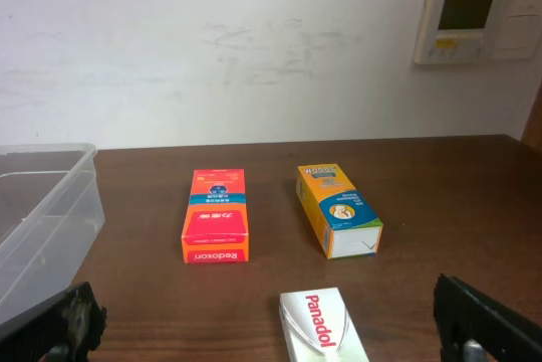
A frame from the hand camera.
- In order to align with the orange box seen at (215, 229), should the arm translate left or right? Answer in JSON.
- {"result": "left"}
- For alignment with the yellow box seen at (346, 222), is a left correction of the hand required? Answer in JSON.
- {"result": false}
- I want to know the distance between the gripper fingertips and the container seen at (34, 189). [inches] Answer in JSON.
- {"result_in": 15.7}
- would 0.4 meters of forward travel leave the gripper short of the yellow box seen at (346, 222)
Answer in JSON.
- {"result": false}
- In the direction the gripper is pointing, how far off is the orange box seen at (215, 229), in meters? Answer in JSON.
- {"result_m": 0.213}
